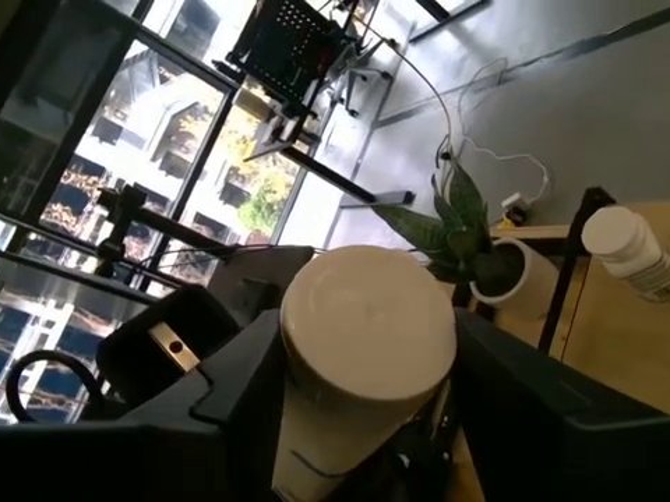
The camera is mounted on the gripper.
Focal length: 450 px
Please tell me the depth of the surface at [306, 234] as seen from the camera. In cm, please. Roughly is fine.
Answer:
350 cm
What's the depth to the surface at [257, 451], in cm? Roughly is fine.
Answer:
8 cm
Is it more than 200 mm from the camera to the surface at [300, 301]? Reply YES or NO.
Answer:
NO
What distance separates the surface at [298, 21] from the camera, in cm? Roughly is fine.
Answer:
227 cm
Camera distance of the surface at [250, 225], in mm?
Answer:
3802 mm
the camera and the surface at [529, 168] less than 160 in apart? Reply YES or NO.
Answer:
YES
